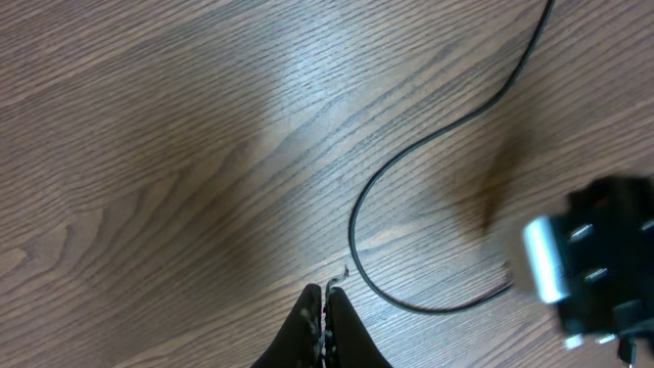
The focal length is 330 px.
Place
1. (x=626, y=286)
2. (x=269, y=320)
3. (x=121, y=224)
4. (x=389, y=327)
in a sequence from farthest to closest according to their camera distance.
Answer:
(x=389, y=327) > (x=269, y=320) > (x=121, y=224) > (x=626, y=286)

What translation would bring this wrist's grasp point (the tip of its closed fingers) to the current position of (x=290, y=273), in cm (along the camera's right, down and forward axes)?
(-3.2, 4.3, 19.2)

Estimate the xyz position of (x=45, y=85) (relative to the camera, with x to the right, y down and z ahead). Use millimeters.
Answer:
(-198, -69, 230)

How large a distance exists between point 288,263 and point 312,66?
6.37 inches

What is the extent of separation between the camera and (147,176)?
253 millimetres

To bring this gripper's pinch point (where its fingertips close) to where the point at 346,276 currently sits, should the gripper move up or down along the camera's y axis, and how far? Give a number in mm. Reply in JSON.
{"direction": "down", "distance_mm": 48}

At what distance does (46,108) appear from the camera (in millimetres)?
234

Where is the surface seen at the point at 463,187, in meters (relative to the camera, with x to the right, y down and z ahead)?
(0.119, 0.003, 0.293)

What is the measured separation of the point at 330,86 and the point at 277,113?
0.046m

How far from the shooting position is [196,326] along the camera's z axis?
286 millimetres

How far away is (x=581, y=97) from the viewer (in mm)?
290

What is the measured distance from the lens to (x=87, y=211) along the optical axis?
252 mm

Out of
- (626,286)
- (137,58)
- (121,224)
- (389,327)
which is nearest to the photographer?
(626,286)

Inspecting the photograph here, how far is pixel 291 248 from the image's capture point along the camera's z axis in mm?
283

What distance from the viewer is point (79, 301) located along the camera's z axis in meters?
0.266

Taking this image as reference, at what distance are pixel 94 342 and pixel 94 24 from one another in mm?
251

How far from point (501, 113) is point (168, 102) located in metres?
0.269

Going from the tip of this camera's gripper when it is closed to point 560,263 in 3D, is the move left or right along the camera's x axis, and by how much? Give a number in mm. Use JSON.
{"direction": "right", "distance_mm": 115}

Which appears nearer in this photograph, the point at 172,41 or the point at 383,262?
the point at 172,41

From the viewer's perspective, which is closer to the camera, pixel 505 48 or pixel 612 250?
pixel 612 250

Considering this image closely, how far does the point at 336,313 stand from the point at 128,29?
25.1 cm

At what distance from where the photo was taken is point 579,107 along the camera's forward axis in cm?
29.2

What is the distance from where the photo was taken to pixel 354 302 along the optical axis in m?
0.303

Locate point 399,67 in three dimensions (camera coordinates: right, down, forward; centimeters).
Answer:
(5.6, -9.2, 26.2)

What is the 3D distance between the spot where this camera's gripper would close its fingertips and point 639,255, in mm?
181

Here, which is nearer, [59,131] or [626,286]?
[626,286]

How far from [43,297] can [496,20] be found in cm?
42.4
